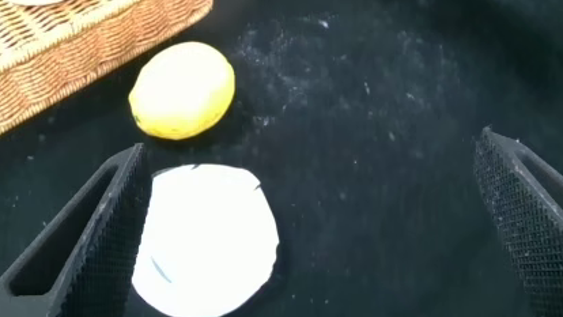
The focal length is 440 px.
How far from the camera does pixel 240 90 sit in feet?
1.224

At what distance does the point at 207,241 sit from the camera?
0.294 m

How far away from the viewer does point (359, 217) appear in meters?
0.348

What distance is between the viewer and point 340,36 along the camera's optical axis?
419mm

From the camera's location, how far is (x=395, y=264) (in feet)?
1.109

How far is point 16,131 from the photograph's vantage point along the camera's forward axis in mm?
320

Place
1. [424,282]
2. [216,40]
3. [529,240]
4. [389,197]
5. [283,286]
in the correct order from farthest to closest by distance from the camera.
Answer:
[216,40] → [389,197] → [424,282] → [283,286] → [529,240]

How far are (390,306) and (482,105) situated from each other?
0.712 ft

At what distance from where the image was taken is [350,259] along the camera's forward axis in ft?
1.091

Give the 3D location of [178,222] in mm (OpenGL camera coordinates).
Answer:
(-69, -43, -296)

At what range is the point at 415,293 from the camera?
332mm

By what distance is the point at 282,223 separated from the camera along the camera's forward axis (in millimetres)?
333

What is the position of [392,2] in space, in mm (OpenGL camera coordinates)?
(113, 159, -450)

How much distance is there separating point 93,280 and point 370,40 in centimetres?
38.8

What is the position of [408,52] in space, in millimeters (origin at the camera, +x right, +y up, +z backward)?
(123, 102, -428)

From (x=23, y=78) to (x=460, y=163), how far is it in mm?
349

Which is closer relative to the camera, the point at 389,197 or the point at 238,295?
the point at 238,295

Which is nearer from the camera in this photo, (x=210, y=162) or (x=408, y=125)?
(x=210, y=162)

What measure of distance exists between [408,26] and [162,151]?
27.3 cm

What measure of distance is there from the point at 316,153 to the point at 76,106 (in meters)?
0.192

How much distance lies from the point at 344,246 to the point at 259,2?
0.240 m

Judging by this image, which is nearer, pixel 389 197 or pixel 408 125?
pixel 389 197

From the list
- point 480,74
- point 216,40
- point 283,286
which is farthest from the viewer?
point 480,74
